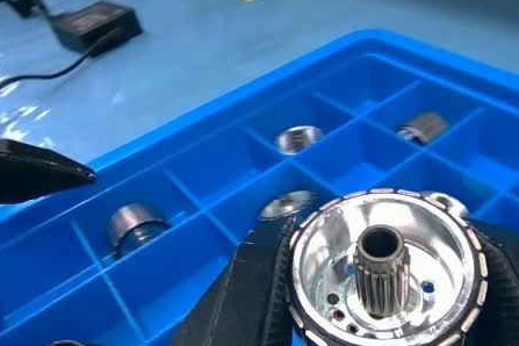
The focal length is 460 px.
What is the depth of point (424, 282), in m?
0.084
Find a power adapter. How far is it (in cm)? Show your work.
Pixel: (78, 29)
Endpoints: (59, 40), (136, 16)
Apparent size = √((136 − 59)² + (40 − 16)²) = 81 px
Real size ≈ 9.4 cm
Distance from the camera = focal length × real size / apparent size = 460 × 9.4 / 81 = 53.4 cm
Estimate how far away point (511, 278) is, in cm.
7.3
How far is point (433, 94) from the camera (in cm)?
29.3
